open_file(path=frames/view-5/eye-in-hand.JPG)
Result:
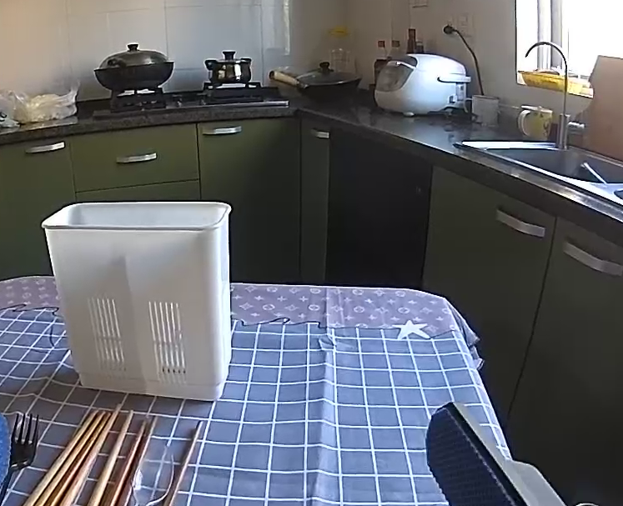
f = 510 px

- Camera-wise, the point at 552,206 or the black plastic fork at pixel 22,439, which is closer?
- The black plastic fork at pixel 22,439
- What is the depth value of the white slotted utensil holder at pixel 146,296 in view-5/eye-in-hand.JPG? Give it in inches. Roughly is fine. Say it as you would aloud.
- Fifteen inches
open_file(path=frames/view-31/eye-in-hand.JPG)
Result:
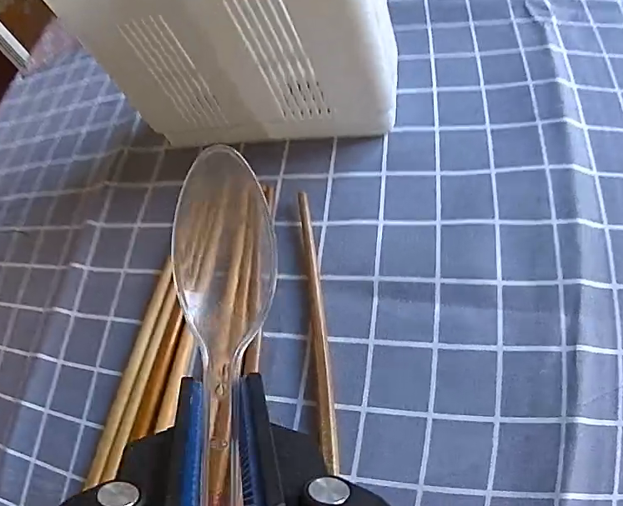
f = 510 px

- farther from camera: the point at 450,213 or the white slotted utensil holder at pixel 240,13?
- The point at 450,213
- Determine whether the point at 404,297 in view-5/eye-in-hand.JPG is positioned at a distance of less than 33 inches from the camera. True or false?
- True
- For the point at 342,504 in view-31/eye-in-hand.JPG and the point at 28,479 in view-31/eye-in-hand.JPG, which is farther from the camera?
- The point at 28,479 in view-31/eye-in-hand.JPG
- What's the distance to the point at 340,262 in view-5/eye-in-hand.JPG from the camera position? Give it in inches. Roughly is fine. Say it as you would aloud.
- Seventy inches
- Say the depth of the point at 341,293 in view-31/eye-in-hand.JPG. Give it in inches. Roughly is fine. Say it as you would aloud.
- Eight inches
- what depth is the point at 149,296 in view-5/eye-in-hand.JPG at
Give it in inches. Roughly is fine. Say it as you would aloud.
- Fifteen inches
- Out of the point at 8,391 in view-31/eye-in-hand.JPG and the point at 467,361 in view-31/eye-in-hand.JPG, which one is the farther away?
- The point at 8,391 in view-31/eye-in-hand.JPG
